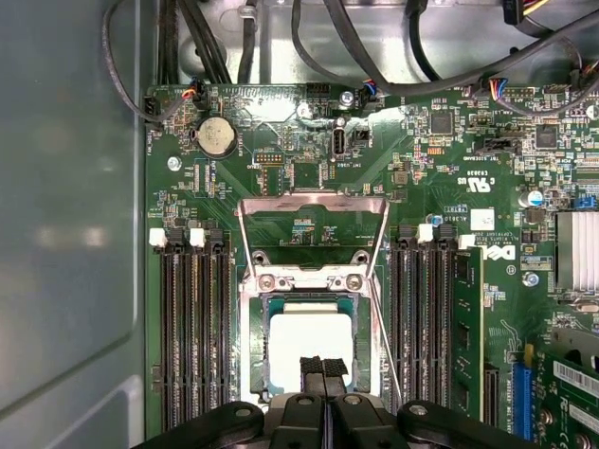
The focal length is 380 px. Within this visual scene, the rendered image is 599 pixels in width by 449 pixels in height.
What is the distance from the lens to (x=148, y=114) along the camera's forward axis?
7.42 inches

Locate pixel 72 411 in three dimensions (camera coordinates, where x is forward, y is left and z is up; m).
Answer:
(0.143, 0.088, -0.073)

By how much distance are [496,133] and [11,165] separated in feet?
0.719

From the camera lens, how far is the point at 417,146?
206 millimetres

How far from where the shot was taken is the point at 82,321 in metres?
0.151

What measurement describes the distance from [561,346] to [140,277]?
8.36 inches

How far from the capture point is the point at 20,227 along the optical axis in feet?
0.386

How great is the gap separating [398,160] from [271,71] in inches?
3.58

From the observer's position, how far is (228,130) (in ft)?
0.657

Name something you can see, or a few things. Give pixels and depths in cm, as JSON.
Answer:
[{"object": "cpu cover", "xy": [314, 199], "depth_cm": 19.9}, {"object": "thin locking lever", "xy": [378, 314], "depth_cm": 20.2}, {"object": "case wall", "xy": [63, 234], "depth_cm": 13.9}]

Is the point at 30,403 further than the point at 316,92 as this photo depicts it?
No

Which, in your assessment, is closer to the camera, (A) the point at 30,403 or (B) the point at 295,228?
(A) the point at 30,403

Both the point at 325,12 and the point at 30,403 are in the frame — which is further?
the point at 325,12

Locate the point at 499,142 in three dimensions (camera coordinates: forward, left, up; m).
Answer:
(0.197, -0.106, 0.043)

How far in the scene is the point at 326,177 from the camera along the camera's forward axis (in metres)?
0.205

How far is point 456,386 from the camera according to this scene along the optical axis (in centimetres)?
19.5

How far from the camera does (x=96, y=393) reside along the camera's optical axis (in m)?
0.160

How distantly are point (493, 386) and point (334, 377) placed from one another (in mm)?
109
